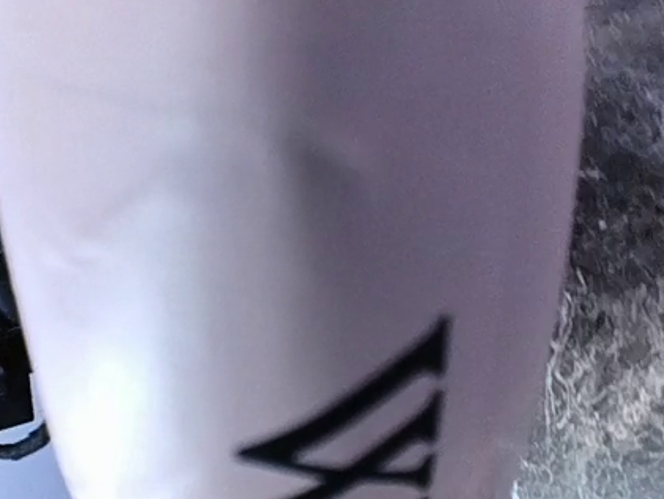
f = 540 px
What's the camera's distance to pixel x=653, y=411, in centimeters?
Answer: 23.6 cm
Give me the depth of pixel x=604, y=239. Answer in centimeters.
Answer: 27.0 cm
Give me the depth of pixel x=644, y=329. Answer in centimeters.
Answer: 24.7 cm
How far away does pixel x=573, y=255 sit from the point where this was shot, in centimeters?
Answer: 28.6 cm
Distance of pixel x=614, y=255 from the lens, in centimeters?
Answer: 26.6 cm
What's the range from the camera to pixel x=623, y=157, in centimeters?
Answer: 26.4 cm
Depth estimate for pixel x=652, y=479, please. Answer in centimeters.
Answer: 22.9 cm
